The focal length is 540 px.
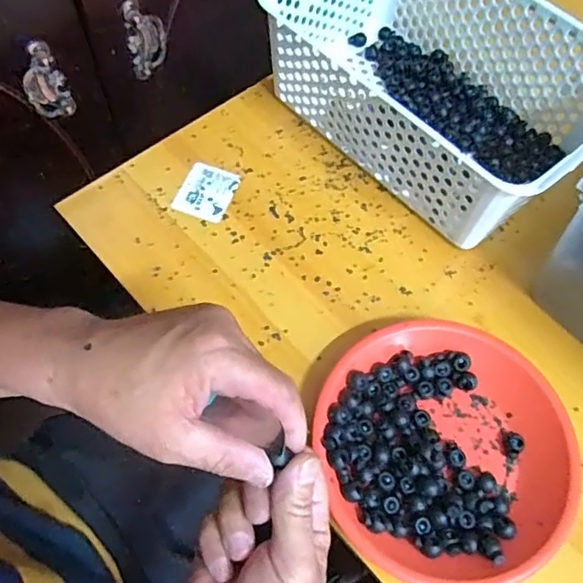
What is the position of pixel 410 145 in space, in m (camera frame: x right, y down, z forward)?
(0.100, -0.123, 0.462)

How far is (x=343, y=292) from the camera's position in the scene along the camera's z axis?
1.595ft

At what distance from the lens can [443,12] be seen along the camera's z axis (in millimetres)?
583

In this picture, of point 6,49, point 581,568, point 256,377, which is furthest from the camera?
point 6,49

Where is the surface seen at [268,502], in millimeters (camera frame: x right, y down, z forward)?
(-12, 114, 291)

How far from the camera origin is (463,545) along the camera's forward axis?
38.0cm

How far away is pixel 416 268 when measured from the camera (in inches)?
19.76

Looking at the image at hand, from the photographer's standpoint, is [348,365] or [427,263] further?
[427,263]

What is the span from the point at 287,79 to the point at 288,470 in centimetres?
39.3

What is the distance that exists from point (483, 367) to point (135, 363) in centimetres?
29.6

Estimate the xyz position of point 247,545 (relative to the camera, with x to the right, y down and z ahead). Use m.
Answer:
(-0.024, 0.138, 0.294)

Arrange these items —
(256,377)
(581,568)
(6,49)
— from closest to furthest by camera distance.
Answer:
(256,377)
(581,568)
(6,49)

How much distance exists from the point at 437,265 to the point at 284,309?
14.9 cm

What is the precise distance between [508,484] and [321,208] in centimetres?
28.8

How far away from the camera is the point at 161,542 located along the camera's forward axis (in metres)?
0.44

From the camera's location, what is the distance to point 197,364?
10.30 inches

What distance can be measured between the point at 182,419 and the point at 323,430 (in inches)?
6.11

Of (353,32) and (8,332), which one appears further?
(353,32)

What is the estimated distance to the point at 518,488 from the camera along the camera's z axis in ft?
1.36

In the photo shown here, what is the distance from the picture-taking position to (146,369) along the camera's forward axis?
0.26 metres

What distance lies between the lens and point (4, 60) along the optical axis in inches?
19.30

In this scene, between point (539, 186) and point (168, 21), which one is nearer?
point (539, 186)

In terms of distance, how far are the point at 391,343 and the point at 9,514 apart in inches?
12.79
